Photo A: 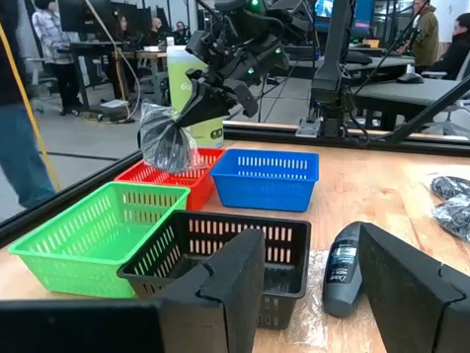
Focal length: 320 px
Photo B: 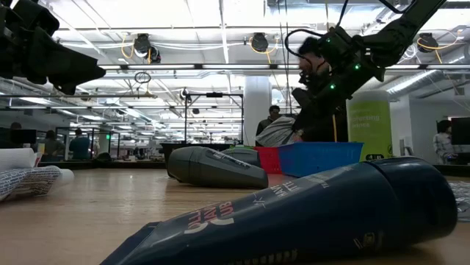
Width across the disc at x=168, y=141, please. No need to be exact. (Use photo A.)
Approximately 7 cm
